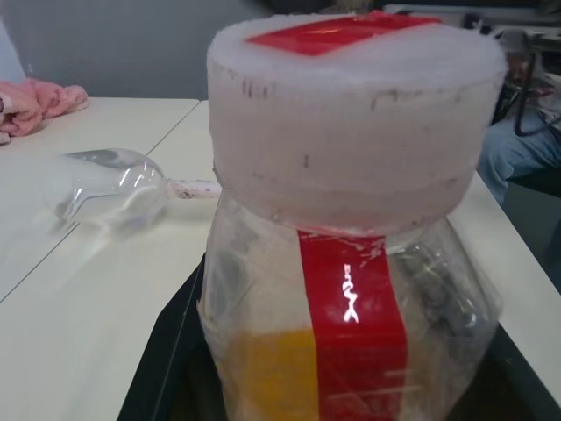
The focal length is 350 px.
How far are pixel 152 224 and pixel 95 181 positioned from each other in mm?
59

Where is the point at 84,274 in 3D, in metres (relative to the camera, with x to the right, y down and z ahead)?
(-0.153, 0.048, 0.264)

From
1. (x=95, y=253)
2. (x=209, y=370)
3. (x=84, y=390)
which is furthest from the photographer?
(x=95, y=253)

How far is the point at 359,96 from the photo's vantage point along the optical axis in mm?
71

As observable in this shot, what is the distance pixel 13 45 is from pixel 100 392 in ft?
2.625

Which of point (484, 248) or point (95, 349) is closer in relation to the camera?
point (95, 349)

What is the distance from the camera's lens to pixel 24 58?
2.287 ft

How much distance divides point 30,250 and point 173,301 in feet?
0.934

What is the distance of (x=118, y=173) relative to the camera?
0.281 metres

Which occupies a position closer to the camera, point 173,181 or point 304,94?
point 304,94

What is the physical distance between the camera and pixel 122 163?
281mm

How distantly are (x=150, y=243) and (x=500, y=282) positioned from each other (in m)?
0.278

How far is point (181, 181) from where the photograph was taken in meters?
0.287

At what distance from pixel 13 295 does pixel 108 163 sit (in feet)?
0.390

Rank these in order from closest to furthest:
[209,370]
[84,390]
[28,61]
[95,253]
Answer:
[209,370], [84,390], [95,253], [28,61]

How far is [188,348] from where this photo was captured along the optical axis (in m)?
0.061

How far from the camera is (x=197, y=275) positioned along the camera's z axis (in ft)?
0.227

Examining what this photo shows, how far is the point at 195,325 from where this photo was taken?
61mm

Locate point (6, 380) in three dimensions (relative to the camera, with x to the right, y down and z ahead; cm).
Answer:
(-15.9, 9.6, 19.6)

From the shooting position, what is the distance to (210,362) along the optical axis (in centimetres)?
6.2

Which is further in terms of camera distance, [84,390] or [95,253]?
[95,253]

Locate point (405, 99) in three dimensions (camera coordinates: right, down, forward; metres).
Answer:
(0.028, -0.026, 0.078)

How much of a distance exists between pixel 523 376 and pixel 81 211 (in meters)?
0.312
